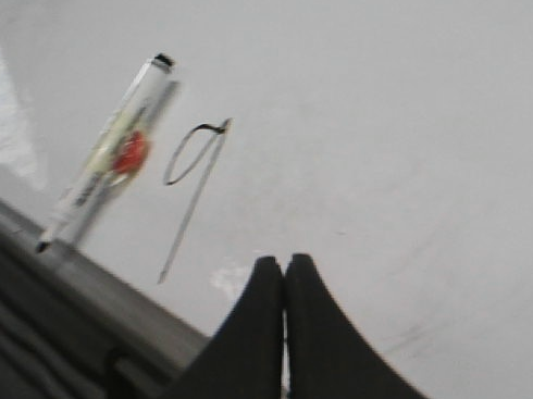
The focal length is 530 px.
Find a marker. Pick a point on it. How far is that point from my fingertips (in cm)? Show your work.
Where the fingertips would meet: pixel (285, 294), depth ~ 11.7 cm
Marker: pixel (118, 154), depth ~ 33.8 cm
Forward = object depth - fingertip depth = 33.8 - 11.7 = 22.1 cm
Right of the fingertips ~ -10.5 cm
Down from the fingertips ~ -2.8 cm
Distance = sqrt(forward**2 + right**2 + down**2) = sqrt(22.1**2 + (-10.5)**2 + (-2.8)**2) = 24.6 cm
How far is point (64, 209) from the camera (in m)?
0.33
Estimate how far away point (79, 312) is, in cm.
32.7
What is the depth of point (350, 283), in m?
0.24
